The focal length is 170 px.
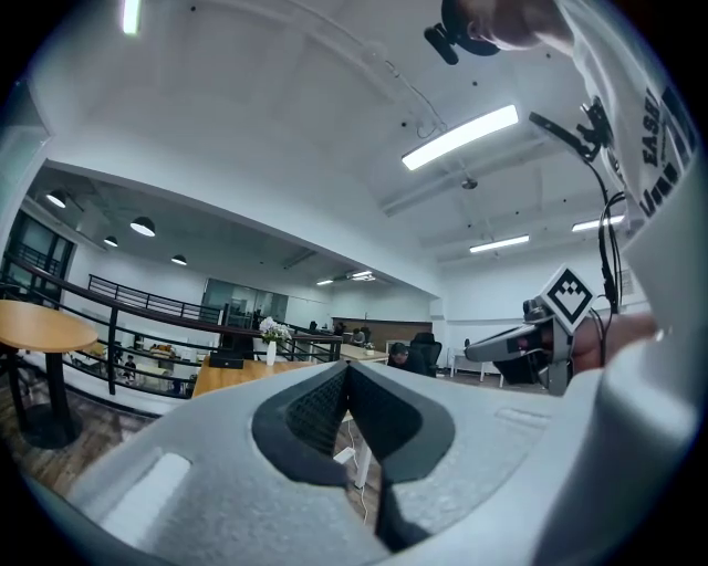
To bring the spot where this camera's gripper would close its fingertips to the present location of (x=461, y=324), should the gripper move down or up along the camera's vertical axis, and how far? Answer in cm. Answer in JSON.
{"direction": "down", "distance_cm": 121.1}

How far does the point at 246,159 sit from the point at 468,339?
5.838 meters

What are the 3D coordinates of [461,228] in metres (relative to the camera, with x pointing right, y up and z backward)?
(2.660, 1.246, -3.469)

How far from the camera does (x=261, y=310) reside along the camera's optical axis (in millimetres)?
6540

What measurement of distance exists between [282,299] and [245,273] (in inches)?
76.38

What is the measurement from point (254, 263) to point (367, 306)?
16.223 feet

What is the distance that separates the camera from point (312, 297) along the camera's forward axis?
23.545 ft

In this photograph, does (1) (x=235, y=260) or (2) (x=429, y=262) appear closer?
(2) (x=429, y=262)

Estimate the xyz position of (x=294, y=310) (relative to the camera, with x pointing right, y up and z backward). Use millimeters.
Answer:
(-2420, -1301, -7009)

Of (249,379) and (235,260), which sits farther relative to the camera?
(235,260)

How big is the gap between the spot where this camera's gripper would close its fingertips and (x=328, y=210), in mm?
2527

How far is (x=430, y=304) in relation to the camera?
482.2 centimetres

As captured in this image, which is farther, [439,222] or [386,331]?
[386,331]

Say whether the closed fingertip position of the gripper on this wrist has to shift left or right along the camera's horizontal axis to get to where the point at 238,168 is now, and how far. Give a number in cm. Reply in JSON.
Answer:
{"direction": "left", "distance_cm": 135.1}

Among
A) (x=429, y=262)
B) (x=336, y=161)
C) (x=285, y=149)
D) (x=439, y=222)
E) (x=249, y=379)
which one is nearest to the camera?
(x=249, y=379)

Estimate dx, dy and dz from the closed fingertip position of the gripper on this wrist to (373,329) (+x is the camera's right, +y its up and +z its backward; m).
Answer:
(0.889, -1.904, -6.258)

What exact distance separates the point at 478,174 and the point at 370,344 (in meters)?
3.253

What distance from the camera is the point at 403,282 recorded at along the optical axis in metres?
3.461

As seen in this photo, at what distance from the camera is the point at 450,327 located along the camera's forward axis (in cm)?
437.9

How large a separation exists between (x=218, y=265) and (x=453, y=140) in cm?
733.0

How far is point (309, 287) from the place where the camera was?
7.148 meters

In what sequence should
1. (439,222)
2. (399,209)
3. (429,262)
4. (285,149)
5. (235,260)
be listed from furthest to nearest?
(235,260)
(429,262)
(439,222)
(399,209)
(285,149)

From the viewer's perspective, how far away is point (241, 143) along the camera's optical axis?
157.4cm

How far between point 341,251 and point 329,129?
1860 mm

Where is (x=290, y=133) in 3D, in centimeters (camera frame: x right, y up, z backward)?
(-92.1, 226.6, -199.0)

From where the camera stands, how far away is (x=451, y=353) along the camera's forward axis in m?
3.947

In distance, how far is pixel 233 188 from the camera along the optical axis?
152.4cm
